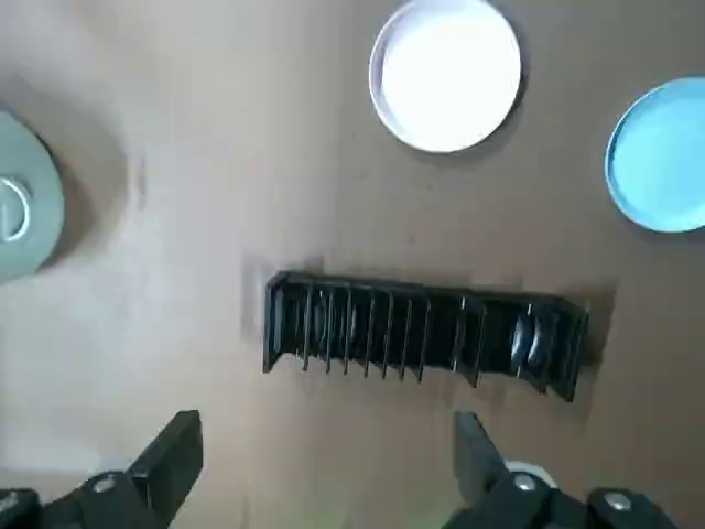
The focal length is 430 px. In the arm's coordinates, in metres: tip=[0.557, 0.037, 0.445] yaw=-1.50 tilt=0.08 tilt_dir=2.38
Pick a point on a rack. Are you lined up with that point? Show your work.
Rack: at (424, 332)
Spot straight below the gripper: (367, 252)
Error right in the image ≈ 0.076 m
Error up in the image ≈ -0.100 m
Image right, in the arm's axes = (cos(yaw), sin(yaw)) = (cos(-1.50), sin(-1.50)) = (0.071, -0.997)
Image up, in the arm's axes = (-sin(yaw), cos(yaw)) = (0.997, 0.071)
Move = error right × image right + error up × image up = 0.076 × (0.071, -0.997) + (-0.100) × (0.997, 0.071) = (-0.094, -0.083) m
Goal = tip + move = (0.557, 0.037) + (-0.094, -0.083) = (0.463, -0.046) m
Length of the move = √((-0.094)² + (-0.083)²) = 0.125 m
Lined up (within 0.02 m)? 0.125 ≥ 0.02, so no
